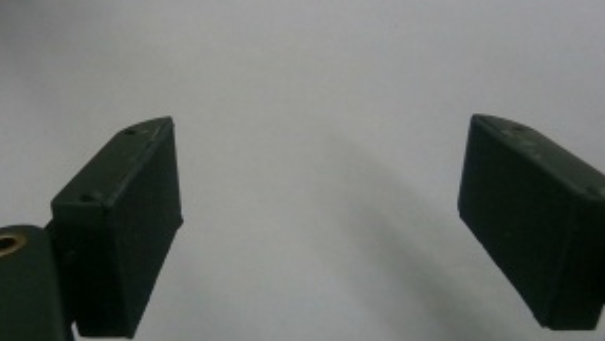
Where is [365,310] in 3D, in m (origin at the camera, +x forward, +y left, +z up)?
(0.143, -0.019, -0.043)

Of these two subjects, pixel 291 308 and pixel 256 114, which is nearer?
pixel 291 308

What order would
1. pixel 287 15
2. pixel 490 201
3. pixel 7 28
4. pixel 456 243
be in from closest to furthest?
1. pixel 490 201
2. pixel 456 243
3. pixel 287 15
4. pixel 7 28

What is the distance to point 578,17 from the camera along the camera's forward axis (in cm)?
17.7

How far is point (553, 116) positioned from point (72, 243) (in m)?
0.153

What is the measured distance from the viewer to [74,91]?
24.7cm

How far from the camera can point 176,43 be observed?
9.57 inches

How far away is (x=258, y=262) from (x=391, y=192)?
0.173 feet

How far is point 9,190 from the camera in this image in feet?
0.725

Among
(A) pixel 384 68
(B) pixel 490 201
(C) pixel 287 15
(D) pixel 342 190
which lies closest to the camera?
(B) pixel 490 201

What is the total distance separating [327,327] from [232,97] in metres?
0.112

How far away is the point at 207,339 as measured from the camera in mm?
153

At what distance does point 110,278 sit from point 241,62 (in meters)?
0.164

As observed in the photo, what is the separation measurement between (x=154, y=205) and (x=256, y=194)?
9.0cm

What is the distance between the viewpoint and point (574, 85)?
6.40 inches

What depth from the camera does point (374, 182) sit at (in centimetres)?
16.6

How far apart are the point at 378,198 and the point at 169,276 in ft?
0.267

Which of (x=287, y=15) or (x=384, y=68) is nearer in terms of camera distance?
(x=384, y=68)

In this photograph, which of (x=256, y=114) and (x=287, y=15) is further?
(x=287, y=15)

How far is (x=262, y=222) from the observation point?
170 mm

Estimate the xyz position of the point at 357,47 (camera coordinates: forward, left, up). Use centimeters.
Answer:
(20.3, -2.4, 5.5)

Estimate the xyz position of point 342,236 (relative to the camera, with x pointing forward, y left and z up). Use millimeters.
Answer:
(158, -14, -23)

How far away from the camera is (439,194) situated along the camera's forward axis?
15.6 centimetres
